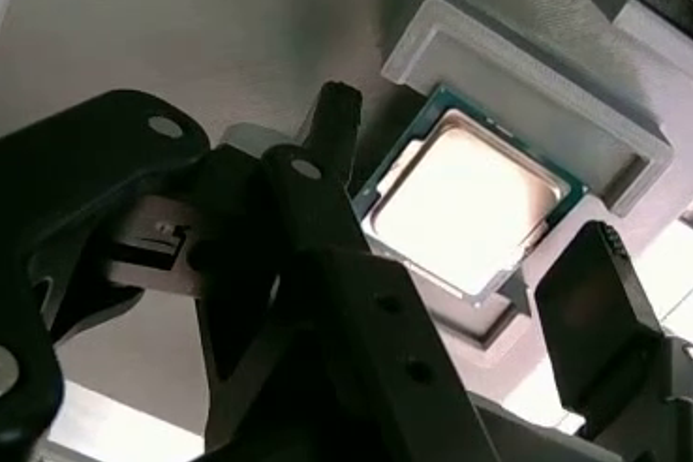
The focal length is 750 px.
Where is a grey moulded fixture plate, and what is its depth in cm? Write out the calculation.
Location: (551, 107)
Edge pixels: (404, 27), (657, 177)
Size in the image = √((657 - 404)² + (177 - 27)²) = 294 px
True size ≈ 5.8 cm
Distance from the camera = focal length × true size / size in the image = 750 × 5.8 / 294 = 14.8 cm
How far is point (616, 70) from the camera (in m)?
0.147
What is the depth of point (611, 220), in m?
0.164
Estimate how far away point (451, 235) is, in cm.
15.2
